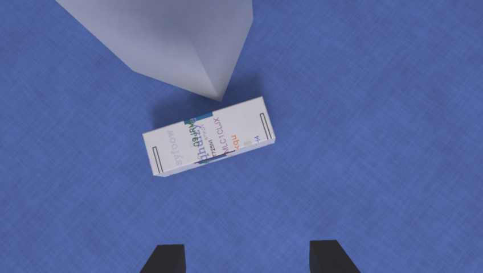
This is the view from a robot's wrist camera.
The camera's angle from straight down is 9 degrees.
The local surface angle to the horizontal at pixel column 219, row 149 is 0 degrees.
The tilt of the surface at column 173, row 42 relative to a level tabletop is 90 degrees.
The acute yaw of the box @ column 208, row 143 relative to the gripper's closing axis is 15 degrees.
